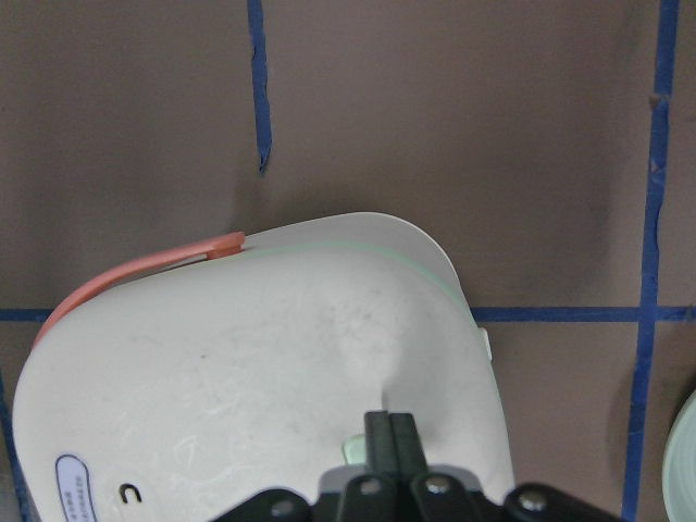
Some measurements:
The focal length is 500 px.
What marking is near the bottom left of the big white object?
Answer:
There is a pale oval label with a dark blue outline and small writing, next to a small black curved mark.
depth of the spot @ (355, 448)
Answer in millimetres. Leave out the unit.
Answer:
162
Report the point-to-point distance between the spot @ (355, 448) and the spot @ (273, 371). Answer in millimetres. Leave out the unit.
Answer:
36
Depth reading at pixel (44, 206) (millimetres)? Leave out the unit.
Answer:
364
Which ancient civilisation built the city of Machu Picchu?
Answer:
Machu Picchu was built by the Inca.
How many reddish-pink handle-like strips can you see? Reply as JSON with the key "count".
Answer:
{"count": 1}
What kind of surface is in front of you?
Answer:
It is a plain brown surface with strips of tape stuck across it.
